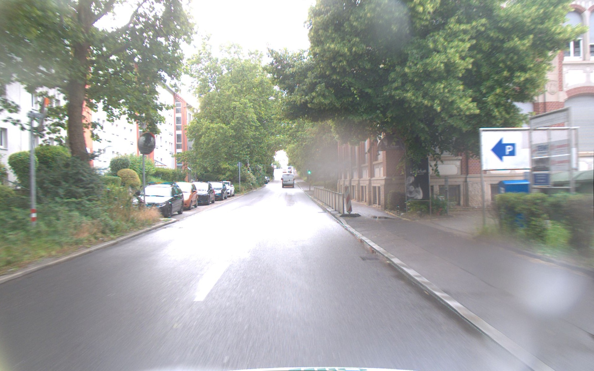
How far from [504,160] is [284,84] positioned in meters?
11.1

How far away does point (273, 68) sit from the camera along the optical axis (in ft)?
67.5

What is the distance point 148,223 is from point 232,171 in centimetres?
3626

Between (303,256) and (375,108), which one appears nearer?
(303,256)

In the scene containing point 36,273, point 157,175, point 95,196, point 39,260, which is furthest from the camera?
point 157,175

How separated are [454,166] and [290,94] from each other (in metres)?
8.66

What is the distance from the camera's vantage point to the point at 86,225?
1253 cm

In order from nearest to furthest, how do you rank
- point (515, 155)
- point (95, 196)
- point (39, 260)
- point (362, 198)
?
point (39, 260) → point (515, 155) → point (95, 196) → point (362, 198)

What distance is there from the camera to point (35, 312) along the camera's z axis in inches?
242

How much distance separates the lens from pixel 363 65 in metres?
16.6

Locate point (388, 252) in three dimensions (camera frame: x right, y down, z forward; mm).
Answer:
(1919, 1469, 11061)

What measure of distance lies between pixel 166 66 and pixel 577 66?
18.8m

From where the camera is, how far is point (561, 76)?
77.3ft

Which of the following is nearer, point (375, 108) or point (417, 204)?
point (375, 108)

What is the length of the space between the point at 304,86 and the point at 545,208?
1064 cm

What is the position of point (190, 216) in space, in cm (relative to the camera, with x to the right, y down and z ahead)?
(-527, 152, 2360)

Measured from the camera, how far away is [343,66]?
16572 millimetres

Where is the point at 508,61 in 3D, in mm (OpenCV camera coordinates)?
(6673, -3714, 16120)

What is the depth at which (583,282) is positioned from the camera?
714 centimetres

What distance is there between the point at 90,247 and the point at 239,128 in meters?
42.4

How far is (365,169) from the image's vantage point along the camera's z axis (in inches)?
1220

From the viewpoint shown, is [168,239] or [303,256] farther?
[168,239]

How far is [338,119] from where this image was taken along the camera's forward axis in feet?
68.6
